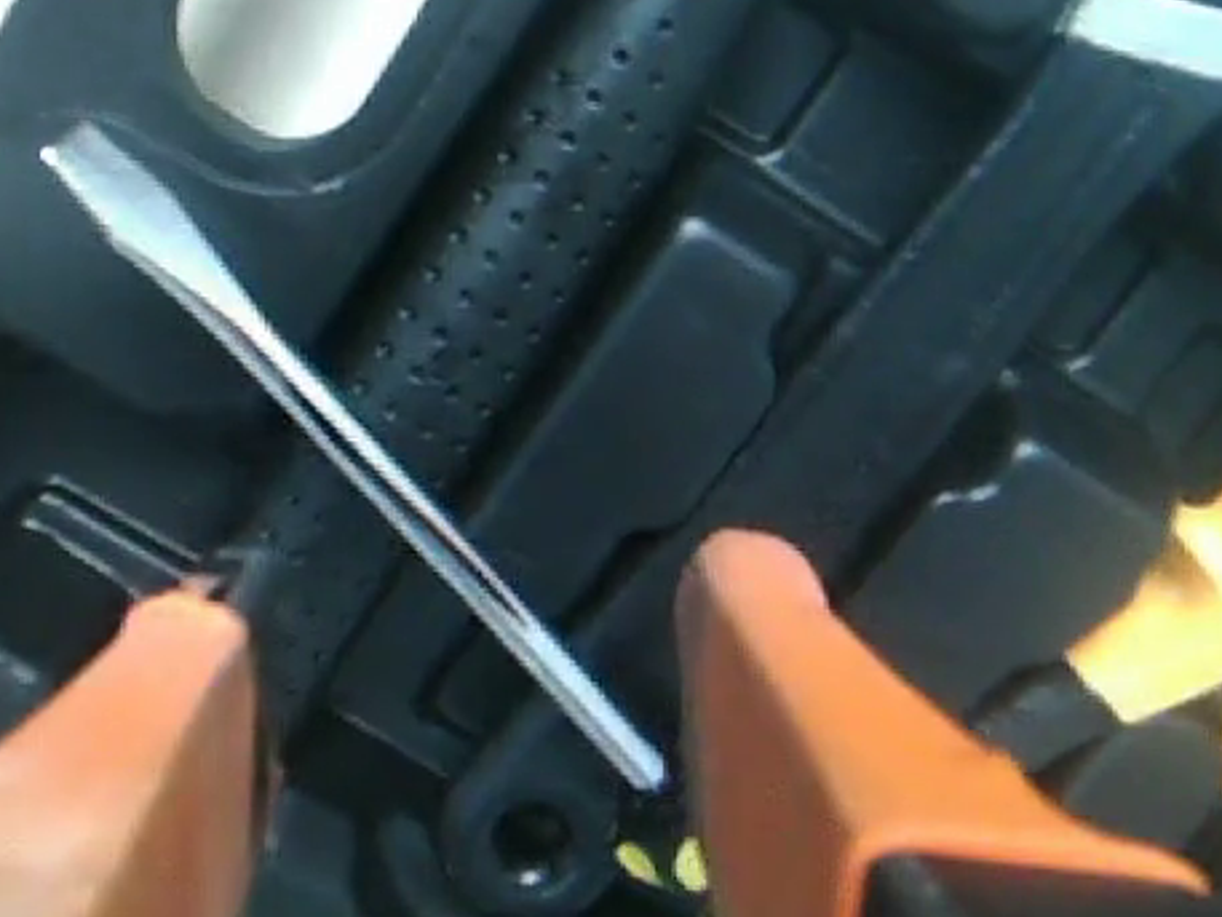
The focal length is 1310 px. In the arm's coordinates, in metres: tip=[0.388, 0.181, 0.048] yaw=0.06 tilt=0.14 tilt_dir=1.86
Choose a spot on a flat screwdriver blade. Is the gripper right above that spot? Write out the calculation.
Flat screwdriver blade: pixel (314, 405)
Spot straight below the gripper: (493, 514)
Gap right in the picture ~ -0.019 m
Gap up in the picture ~ 0.015 m
Picture right, in the arm's axes = (cos(yaw), sin(yaw)) = (cos(0.06), sin(0.06)) = (0.998, 0.060)
Picture up, in the arm's axes = (-sin(yaw), cos(yaw)) = (-0.060, 0.998)
Move = gap right * picture right + gap up * picture up = -0.019 * (0.998, 0.060) + 0.015 * (-0.060, 0.998) = (-0.020, 0.014) m
Target = tip + move = (0.388, 0.181) + (-0.020, 0.014) = (0.368, 0.195) m
Length of the move = sqrt((-0.020)**2 + 0.014**2) = 0.024 m
Lined up (within 0.02 m)? 0.024 >= 0.02, so no
